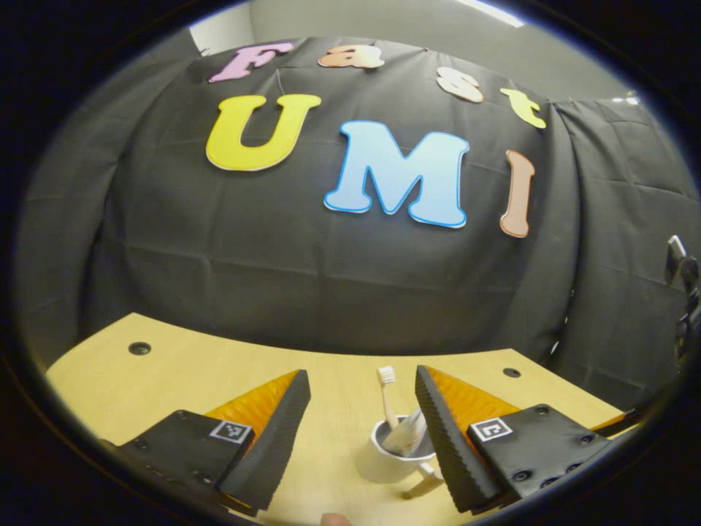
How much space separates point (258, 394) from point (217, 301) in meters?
0.59

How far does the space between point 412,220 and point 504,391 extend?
1.864ft

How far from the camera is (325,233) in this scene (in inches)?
24.25

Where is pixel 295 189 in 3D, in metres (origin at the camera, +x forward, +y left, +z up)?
(0.597, 0.151, 0.227)

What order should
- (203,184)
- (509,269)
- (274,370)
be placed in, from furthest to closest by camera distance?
1. (509,269)
2. (203,184)
3. (274,370)

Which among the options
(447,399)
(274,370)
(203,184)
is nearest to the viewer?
(447,399)

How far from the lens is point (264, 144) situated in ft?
1.89

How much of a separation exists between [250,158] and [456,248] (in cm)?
67.7

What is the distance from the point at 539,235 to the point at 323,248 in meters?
0.80

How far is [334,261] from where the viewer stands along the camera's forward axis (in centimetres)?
62.4

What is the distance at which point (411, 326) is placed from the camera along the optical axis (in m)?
0.66

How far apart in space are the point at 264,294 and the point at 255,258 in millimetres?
113

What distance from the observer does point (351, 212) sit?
619mm

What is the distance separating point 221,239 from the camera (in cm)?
57.4

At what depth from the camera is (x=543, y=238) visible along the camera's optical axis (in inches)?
26.59

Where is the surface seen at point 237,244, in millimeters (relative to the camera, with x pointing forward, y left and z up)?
(584, 308, 59)

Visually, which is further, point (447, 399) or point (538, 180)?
point (538, 180)

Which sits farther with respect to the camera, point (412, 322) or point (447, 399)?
point (412, 322)

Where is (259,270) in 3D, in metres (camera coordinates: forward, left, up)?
(0.600, 0.247, -0.022)

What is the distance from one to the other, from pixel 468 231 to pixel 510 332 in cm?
48.6

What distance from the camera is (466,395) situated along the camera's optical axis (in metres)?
0.09

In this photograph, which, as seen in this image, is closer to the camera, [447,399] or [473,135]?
[447,399]

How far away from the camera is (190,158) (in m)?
0.53
